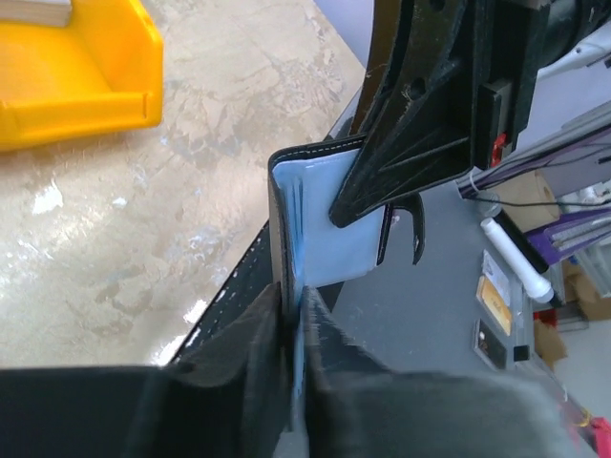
Are the gripper fingertips closer than 12 cm to the yellow bin @ x=86, y=78?
=> no
